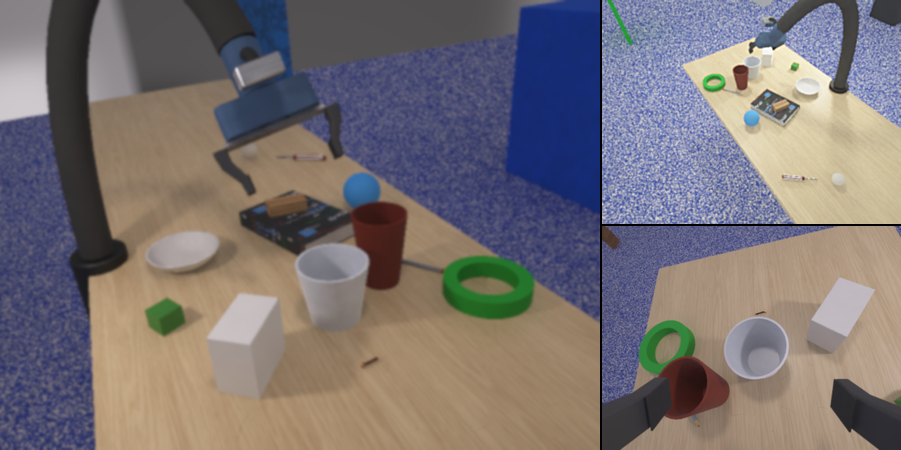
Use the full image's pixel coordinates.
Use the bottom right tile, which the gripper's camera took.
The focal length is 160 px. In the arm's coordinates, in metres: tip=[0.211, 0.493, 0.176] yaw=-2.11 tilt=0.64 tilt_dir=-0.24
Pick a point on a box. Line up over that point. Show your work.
Box: at (838, 314)
Going straight down, the gripper lands at: (774, 399)
Gap right in the image ≈ 0.097 m
Gap up in the image ≈ 0.105 m
Image right, in the arm's axes = (cos(yaw), sin(yaw)) = (cos(-2.11), sin(-2.11)) = (-0.513, -0.858)
Image up, in the arm's axes = (-sin(yaw), cos(yaw)) = (0.858, -0.513)
Move = gap right × image right + gap up × image up = 0.097 × (-0.513, -0.858) + 0.105 × (0.858, -0.513) = (0.040, -0.137) m
New position = tip + move = (0.211, 0.493) + (0.040, -0.137) = (0.251, 0.356) m
Length of the move = √(0.040² + (-0.137)²) = 0.143 m
Lined up to begin with (within 0.02 m)? 0.143 ≥ 0.02, so no
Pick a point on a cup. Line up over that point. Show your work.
Cup: at (756, 348)
Going straight down, the gripper lands at: (774, 399)
Gap right in the image ≈ -0.029 m
Gap up in the image ≈ 0.089 m
Image right, in the arm's axes = (cos(yaw), sin(yaw)) = (cos(-2.11), sin(-2.11)) = (-0.513, -0.858)
Image up, in the arm's axes = (-sin(yaw), cos(yaw)) = (0.858, -0.513)
Move = gap right × image right + gap up × image up = -0.029 × (-0.513, -0.858) + 0.089 × (0.858, -0.513) = (0.091, -0.021) m
New position = tip + move = (0.211, 0.493) + (0.091, -0.021) = (0.302, 0.472) m
Length of the move = √(0.091² + (-0.021)²) = 0.093 m
Lined up to begin with (within 0.02 m)? 0.093 ≥ 0.02, so no
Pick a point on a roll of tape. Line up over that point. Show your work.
Roll of tape: at (655, 338)
Going straight down, the gripper lands at: (774, 399)
Gap right in the image ≈ -0.245 m
Gap up in the image ≈ 0.121 m
Image right, in the arm's axes = (cos(yaw), sin(yaw)) = (cos(-2.11), sin(-2.11)) = (-0.513, -0.858)
Image up, in the arm's axes = (-sin(yaw), cos(yaw)) = (0.858, -0.513)
Move = gap right × image right + gap up × image up = -0.245 × (-0.513, -0.858) + 0.121 × (0.858, -0.513) = (0.230, 0.148) m
New position = tip + move = (0.211, 0.493) + (0.230, 0.148) = (0.441, 0.641) m
Length of the move = √(0.230² + 0.148²) = 0.274 m
Lined up to begin with (within 0.02 m)? 0.274 ≥ 0.02, so no
